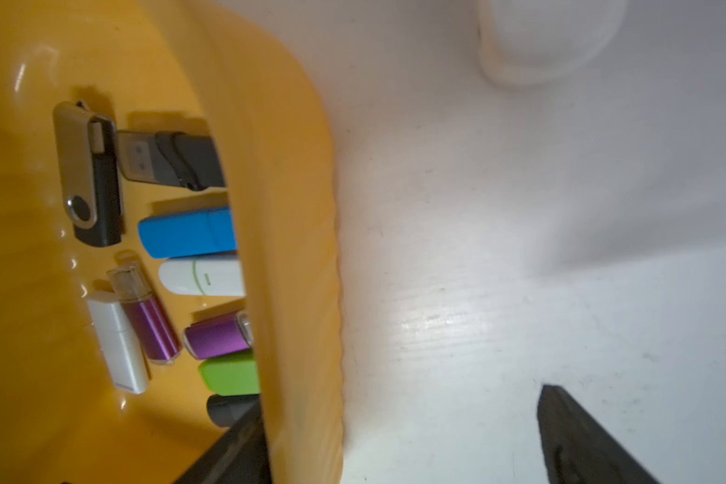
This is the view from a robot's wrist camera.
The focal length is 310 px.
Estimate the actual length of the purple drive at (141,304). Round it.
5cm.
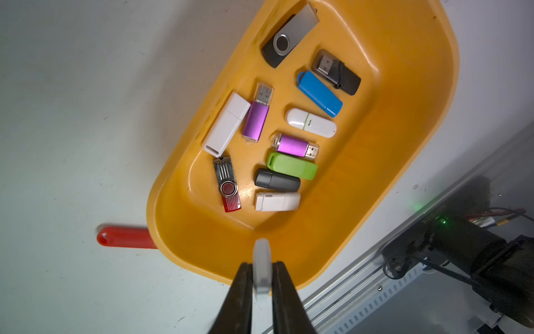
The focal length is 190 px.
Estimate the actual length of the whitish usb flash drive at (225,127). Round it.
5cm.
